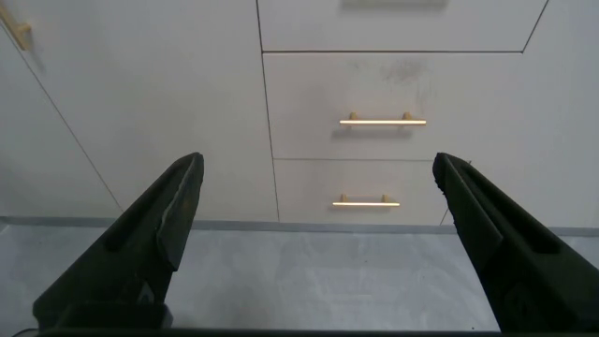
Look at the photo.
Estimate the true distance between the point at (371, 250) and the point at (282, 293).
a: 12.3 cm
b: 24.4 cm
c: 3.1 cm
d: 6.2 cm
b: 24.4 cm
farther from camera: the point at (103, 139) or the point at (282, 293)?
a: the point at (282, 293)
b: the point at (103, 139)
a: the point at (282, 293)
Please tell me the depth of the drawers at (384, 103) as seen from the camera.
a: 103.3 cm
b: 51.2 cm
b: 51.2 cm
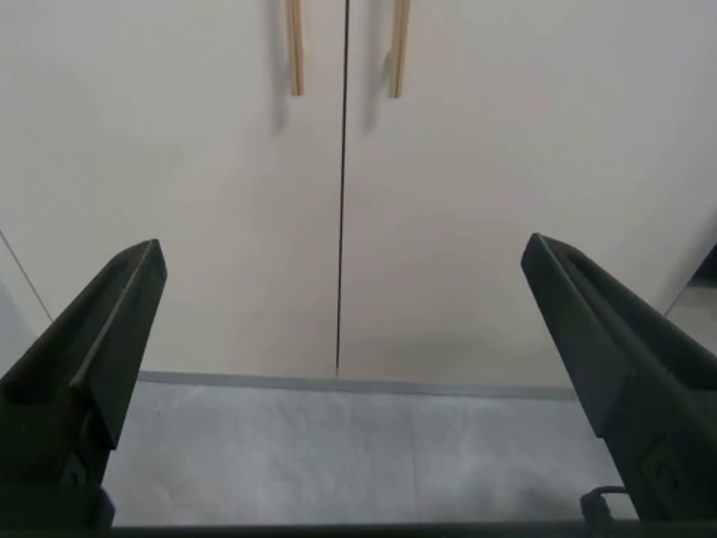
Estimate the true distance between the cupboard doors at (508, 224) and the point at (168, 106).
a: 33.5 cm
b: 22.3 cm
a: 33.5 cm
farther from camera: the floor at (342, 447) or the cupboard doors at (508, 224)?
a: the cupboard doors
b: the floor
b: the floor
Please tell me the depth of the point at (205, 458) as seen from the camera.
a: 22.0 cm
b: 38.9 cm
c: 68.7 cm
c: 68.7 cm
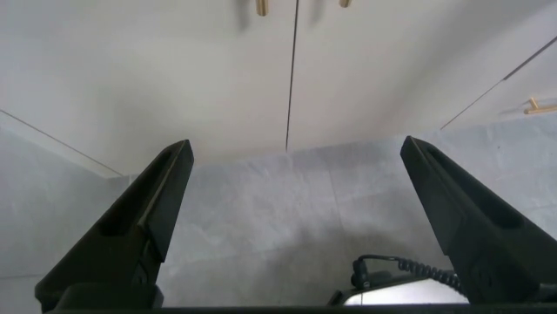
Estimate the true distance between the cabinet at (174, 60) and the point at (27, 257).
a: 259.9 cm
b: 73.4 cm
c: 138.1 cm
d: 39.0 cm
d: 39.0 cm
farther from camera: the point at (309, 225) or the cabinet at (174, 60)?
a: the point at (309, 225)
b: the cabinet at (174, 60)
a: the point at (309, 225)
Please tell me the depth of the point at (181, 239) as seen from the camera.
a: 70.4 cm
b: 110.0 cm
a: 70.4 cm
